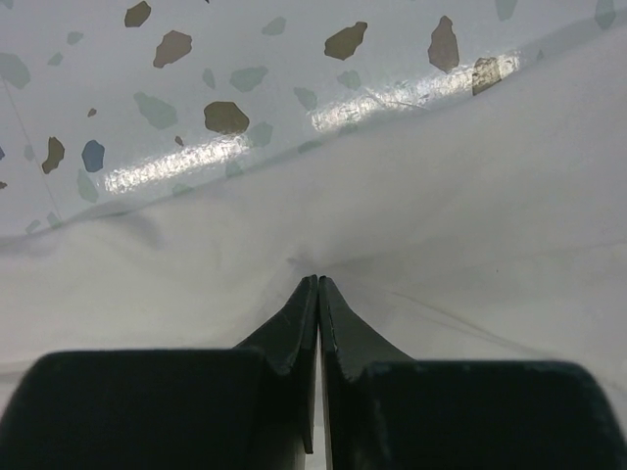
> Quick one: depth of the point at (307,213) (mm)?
162
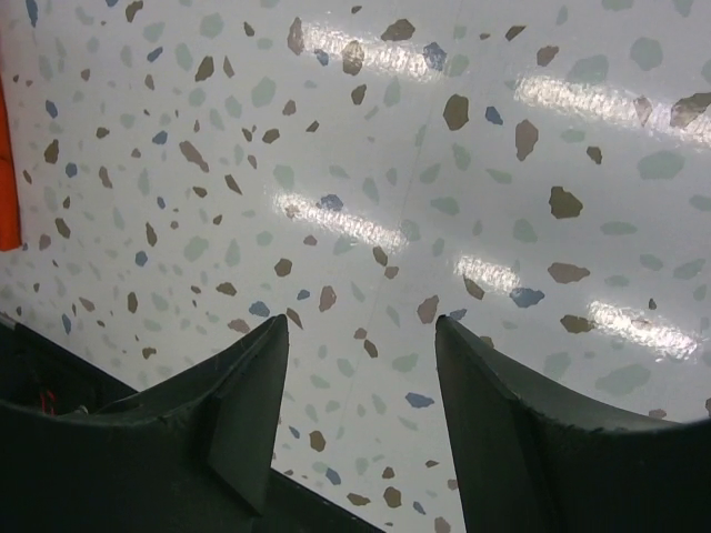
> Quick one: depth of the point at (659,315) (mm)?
231
